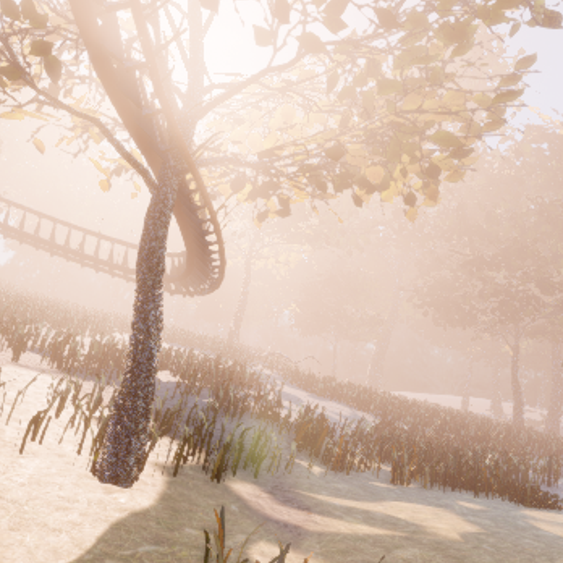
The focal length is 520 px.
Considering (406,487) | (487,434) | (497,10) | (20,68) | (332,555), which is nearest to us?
(332,555)

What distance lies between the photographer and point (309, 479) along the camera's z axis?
13.9 m

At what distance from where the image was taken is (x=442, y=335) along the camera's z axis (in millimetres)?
75869

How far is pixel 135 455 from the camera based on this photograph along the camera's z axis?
955cm

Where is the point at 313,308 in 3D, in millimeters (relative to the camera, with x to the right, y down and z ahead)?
(3125, 2740, 54225)

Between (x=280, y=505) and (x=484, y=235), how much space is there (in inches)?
1663

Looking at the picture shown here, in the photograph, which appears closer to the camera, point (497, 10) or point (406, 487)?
point (497, 10)

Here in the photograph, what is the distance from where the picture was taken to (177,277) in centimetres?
2427

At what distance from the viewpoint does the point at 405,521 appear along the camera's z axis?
38.2 feet

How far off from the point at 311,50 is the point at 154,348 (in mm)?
6829

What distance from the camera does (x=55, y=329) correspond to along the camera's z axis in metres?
28.8

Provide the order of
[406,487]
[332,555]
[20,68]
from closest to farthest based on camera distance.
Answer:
1. [332,555]
2. [20,68]
3. [406,487]

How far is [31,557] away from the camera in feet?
20.3

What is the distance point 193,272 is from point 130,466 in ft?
45.0

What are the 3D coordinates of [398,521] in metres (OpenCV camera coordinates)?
(2.51, 5.21, 11.53)

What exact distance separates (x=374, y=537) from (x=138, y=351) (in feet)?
18.7

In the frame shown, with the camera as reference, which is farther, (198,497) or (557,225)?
(557,225)

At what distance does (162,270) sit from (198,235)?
5737 millimetres

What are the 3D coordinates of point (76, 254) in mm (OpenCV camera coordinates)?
(-11270, -1474, 27677)

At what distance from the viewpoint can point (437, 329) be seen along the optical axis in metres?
74.8

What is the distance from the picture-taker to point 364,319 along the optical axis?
5533 centimetres

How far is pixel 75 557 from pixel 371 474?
40.2 ft

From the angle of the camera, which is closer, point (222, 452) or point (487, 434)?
point (222, 452)
